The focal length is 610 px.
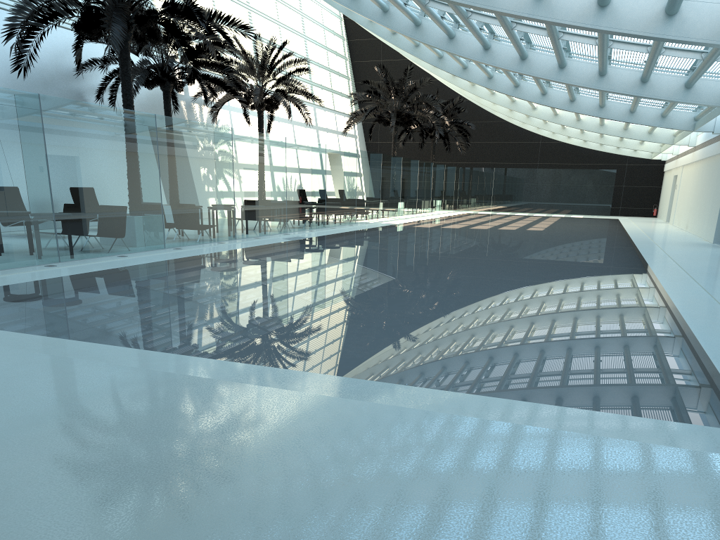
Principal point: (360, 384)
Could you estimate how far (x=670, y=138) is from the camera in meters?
24.7

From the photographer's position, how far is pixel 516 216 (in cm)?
3497

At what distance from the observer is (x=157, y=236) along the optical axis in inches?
503

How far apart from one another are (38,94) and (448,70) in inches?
611

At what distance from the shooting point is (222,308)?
7.30 meters

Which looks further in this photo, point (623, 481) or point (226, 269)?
point (226, 269)

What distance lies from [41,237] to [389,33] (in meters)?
16.5

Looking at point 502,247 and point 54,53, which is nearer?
point 502,247

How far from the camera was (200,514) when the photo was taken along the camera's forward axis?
8.78 feet

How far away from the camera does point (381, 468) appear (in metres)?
3.16

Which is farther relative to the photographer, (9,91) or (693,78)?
(693,78)

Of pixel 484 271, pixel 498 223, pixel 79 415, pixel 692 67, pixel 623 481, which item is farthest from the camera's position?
pixel 498 223

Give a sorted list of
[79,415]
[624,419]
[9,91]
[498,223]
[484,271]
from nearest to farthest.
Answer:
[79,415], [624,419], [9,91], [484,271], [498,223]

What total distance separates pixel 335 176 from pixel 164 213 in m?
9.29

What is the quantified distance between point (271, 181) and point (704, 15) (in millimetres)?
10982

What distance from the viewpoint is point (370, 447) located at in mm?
3407

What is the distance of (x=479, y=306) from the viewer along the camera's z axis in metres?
7.79

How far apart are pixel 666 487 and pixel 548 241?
16309mm

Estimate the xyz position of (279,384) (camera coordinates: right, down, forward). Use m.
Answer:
(-0.59, 0.00, 4.52)

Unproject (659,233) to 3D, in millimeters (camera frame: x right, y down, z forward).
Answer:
(11035, -5556, 22557)

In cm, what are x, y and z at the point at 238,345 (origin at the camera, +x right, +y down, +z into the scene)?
(-112, -35, 565)

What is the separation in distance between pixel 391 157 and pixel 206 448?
24912 mm

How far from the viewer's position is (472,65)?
20984 mm
